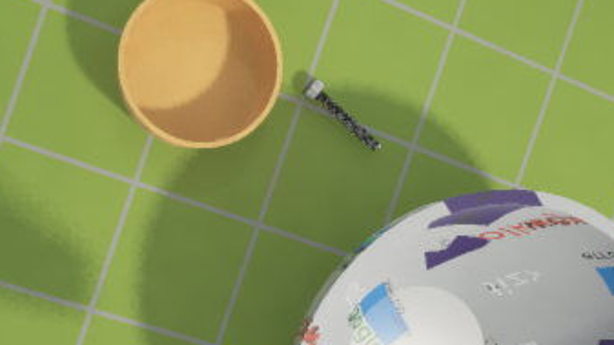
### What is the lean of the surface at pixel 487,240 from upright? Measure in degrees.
36

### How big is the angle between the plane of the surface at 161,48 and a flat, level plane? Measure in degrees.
0

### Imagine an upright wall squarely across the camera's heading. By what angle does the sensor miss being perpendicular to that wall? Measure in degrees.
17

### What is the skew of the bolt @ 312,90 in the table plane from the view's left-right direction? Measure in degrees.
40

